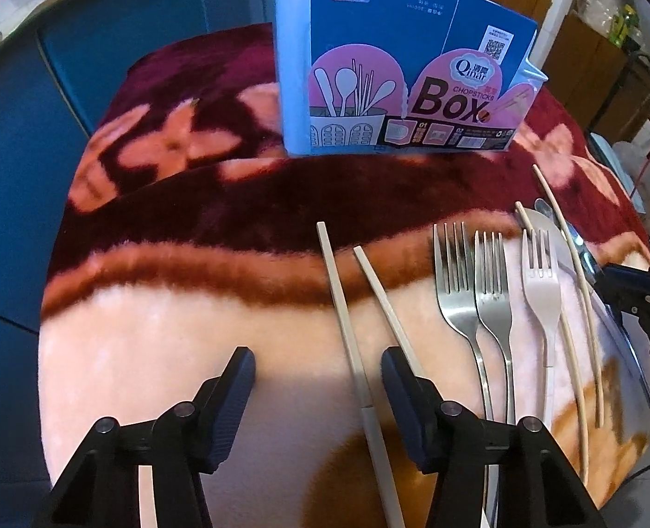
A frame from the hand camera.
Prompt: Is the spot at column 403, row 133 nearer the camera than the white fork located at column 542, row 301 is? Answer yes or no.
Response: No.

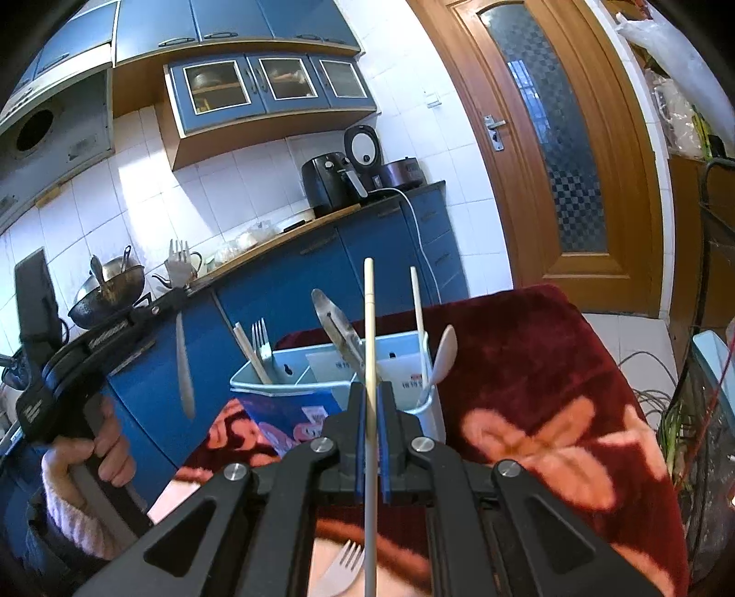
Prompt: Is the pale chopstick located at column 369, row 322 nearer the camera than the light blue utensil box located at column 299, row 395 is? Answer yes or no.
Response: Yes.

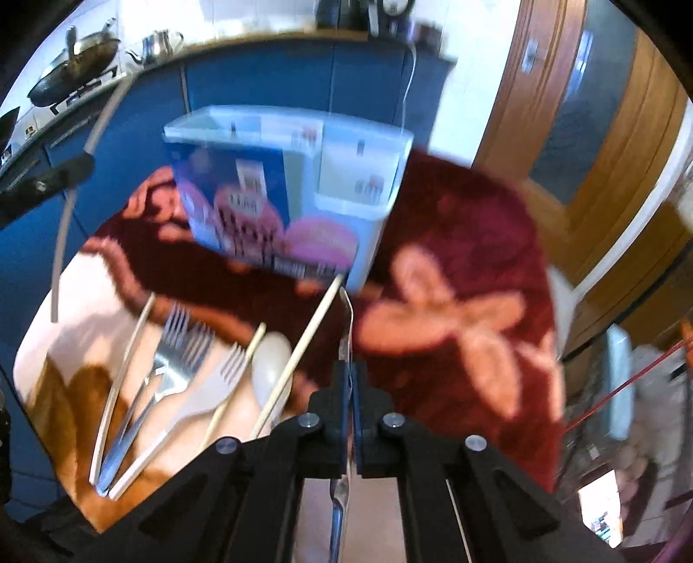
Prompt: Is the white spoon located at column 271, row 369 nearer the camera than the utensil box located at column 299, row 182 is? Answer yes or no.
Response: No.

